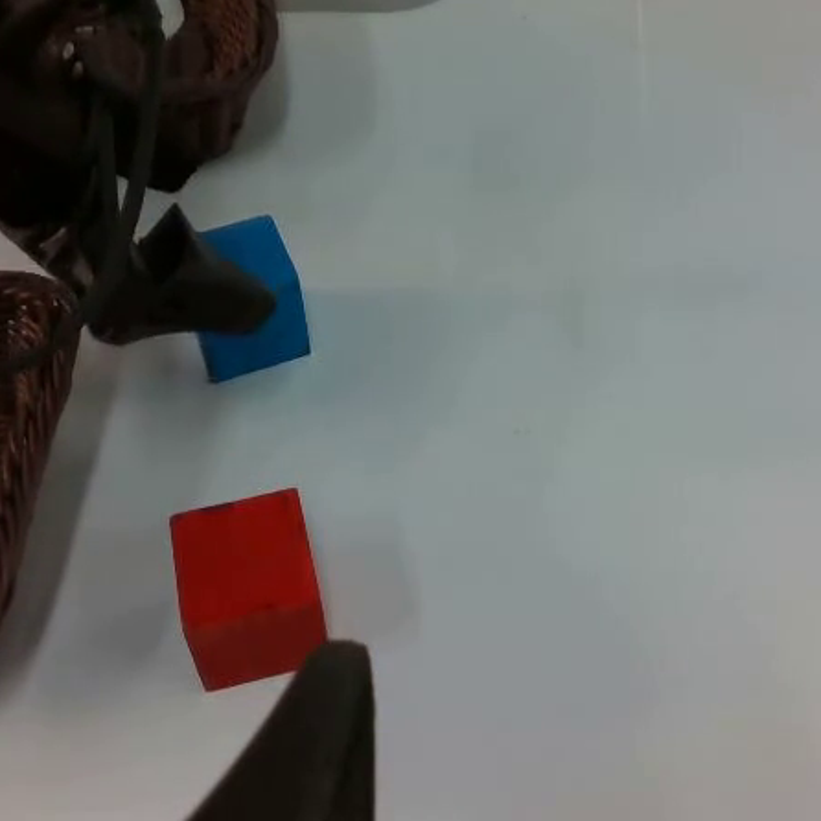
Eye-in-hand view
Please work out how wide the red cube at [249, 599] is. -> approximately 4.7 cm
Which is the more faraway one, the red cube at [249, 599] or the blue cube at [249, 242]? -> the blue cube
